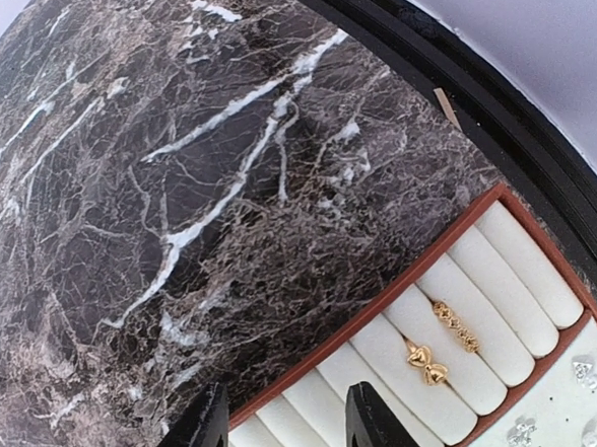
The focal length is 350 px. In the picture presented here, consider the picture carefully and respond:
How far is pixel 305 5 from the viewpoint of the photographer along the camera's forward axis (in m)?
0.166

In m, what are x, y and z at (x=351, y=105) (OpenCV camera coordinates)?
(0.023, -0.051, 0.144)

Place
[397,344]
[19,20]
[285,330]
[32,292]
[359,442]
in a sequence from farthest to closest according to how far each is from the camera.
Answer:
[19,20], [32,292], [285,330], [397,344], [359,442]

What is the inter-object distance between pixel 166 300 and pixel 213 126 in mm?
83

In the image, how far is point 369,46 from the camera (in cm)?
15.9

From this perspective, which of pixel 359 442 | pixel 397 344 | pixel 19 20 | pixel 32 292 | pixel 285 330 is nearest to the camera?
pixel 359 442

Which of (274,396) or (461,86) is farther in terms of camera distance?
(461,86)

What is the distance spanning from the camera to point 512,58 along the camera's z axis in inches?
6.43

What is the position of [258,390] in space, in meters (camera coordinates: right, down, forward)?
(-0.016, 0.071, 0.135)

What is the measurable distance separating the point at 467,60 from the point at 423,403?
0.189m

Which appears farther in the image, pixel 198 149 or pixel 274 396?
pixel 198 149

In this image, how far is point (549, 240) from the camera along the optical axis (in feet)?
0.327

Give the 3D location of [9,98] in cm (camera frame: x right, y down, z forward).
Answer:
(-22.9, -10.0, 19.8)

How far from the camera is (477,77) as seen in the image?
0.178m

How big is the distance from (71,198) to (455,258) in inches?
7.53

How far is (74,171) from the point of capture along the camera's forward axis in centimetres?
16.9

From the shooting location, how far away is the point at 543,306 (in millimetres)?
100

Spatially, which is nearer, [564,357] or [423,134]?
[564,357]

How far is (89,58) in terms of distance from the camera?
0.182m

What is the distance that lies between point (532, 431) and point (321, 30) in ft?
0.633

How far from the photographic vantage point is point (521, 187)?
139 mm

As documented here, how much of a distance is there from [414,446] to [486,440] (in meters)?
0.060

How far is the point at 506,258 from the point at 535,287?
16 mm
